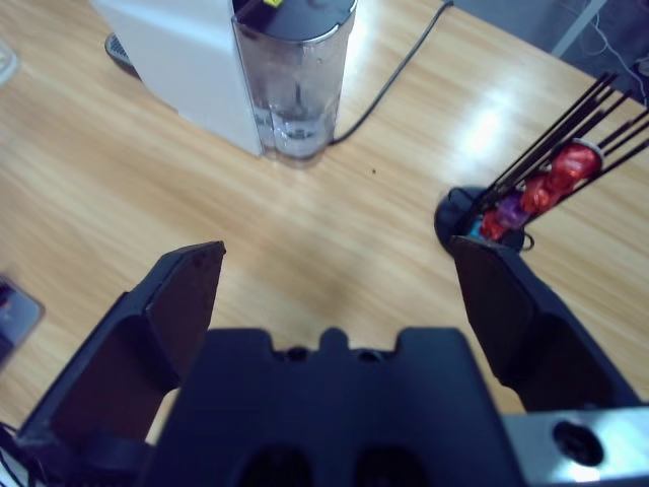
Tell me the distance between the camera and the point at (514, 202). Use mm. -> 272
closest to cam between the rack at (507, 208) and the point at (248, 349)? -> point at (248, 349)
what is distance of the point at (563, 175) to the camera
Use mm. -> 224
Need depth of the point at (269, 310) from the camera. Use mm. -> 328
